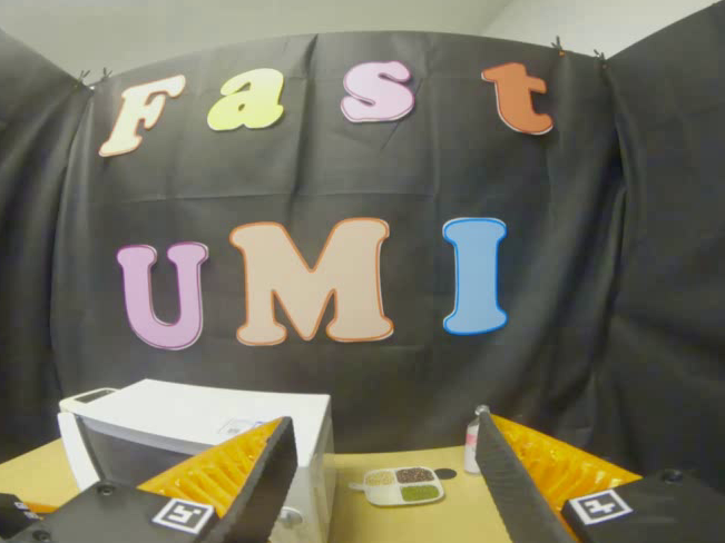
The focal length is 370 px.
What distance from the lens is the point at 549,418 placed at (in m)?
0.82

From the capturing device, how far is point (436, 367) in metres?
0.82

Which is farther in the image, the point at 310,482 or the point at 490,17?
the point at 490,17

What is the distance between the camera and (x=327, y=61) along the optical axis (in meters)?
0.86

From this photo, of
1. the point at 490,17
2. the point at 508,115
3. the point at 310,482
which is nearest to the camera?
the point at 310,482

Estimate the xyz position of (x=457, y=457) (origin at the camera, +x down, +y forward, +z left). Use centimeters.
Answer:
(54.5, 77.2, -23.6)

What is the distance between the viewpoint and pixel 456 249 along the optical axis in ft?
2.69

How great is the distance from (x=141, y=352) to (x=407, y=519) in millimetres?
809

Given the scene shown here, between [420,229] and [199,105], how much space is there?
758 mm

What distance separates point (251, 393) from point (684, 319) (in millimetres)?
959

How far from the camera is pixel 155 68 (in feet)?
2.87

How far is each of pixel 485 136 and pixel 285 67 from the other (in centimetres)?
61.5

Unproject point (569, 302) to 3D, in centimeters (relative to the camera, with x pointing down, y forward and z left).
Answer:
(9.0, 79.7, -52.9)

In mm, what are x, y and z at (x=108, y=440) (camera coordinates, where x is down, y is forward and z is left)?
(350, 451, 475)

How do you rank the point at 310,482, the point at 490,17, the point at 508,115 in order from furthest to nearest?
the point at 490,17 > the point at 508,115 > the point at 310,482

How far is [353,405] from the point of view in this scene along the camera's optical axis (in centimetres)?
82.4

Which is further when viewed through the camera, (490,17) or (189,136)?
(490,17)

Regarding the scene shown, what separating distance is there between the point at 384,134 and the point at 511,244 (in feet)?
1.47

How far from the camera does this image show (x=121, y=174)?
0.84 m

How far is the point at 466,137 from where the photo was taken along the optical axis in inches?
32.40

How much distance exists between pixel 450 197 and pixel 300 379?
62.2 centimetres

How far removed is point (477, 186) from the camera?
821mm
